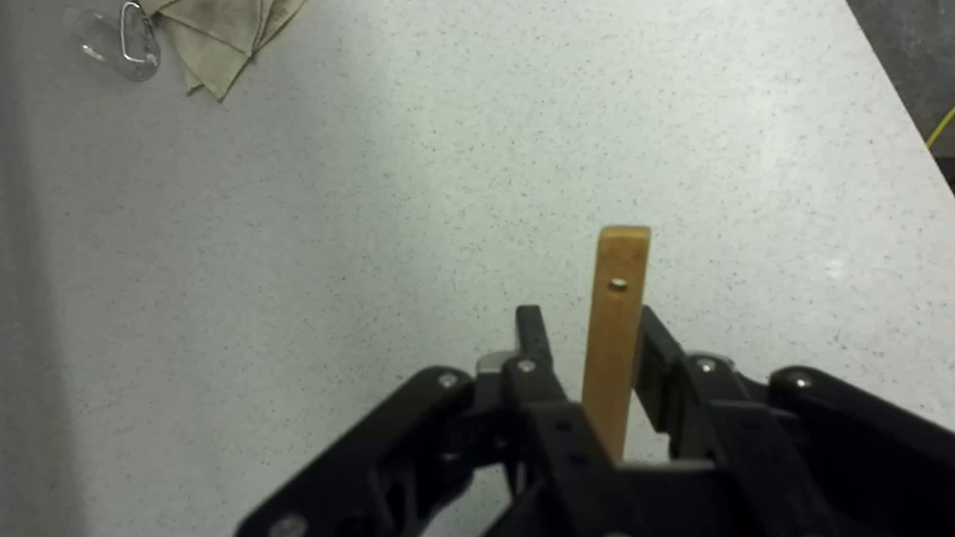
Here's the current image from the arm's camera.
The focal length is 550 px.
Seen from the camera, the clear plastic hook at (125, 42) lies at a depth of 430 millimetres.
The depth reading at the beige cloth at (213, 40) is 403 millimetres.
